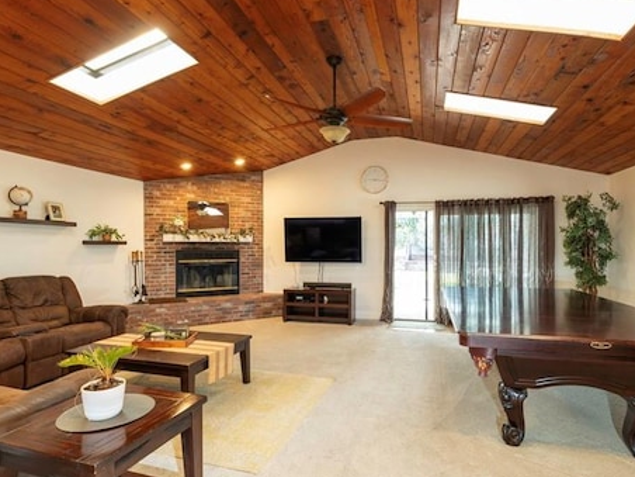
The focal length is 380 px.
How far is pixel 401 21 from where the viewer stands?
8.41 ft

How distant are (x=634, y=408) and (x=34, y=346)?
15.2 ft

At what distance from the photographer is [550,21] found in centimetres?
228

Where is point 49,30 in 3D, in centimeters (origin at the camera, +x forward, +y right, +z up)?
(248, -166, 129)

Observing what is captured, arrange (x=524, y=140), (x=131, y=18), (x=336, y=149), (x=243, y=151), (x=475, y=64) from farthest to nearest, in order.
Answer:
(x=336, y=149) > (x=243, y=151) > (x=524, y=140) > (x=475, y=64) > (x=131, y=18)

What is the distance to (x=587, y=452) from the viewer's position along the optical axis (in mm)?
2292

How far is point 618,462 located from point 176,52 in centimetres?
411

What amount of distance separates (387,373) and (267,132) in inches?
128

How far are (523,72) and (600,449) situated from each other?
2679mm

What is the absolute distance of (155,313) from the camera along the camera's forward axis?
5.76 metres

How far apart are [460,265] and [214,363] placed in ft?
13.4

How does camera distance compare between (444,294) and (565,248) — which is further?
(565,248)

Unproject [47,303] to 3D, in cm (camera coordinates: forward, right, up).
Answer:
(438, -299, -72)

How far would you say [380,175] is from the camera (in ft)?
20.8

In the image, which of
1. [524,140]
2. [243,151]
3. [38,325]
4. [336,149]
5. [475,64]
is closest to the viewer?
[475,64]

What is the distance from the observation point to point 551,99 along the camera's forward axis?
3.25 metres

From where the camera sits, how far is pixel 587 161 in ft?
16.0

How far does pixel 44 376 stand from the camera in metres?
3.62

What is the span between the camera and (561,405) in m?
2.98

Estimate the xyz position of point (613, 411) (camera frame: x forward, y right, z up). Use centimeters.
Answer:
(284, 230, -134)

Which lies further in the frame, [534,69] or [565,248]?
[565,248]

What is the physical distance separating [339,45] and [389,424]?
2.85m
